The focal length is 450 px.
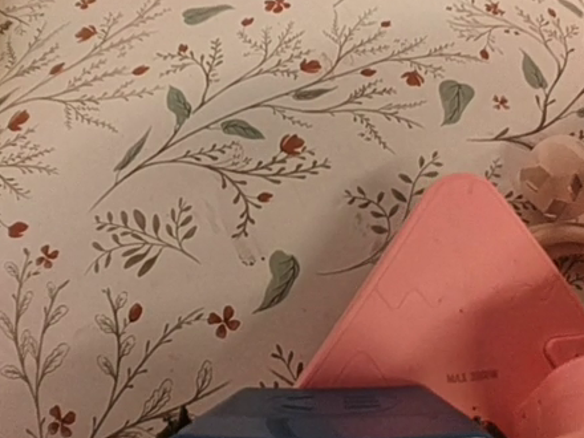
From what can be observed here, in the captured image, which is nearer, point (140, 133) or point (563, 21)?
point (140, 133)

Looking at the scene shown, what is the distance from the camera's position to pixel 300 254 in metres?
0.19

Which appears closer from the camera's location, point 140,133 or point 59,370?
point 59,370

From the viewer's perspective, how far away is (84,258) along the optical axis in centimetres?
19.1

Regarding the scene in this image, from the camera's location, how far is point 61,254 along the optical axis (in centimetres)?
19.2

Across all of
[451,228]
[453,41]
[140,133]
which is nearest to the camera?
[451,228]

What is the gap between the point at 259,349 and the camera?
0.17 m

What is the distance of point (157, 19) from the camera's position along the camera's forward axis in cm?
26.1

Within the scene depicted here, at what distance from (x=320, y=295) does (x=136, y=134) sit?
0.12m

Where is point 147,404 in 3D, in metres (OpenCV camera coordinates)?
(-0.058, 0.072, 0.162)

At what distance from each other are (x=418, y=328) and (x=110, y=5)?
0.28 metres

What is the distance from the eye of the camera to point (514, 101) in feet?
0.72

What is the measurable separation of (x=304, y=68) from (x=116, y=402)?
0.610ft

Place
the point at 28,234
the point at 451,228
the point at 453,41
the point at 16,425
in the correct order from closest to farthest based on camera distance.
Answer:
1. the point at 451,228
2. the point at 16,425
3. the point at 28,234
4. the point at 453,41

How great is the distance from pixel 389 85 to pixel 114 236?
15.5cm

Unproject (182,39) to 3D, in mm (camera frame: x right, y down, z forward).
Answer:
(-66, -106, 250)

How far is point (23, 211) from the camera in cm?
20.3

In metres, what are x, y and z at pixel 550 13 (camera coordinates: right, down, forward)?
(0.176, -0.143, 0.255)

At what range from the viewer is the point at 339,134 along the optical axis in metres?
0.21

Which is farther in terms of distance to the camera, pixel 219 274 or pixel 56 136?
pixel 56 136

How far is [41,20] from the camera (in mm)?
274

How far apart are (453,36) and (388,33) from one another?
0.132 ft

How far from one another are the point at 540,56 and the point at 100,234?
265mm
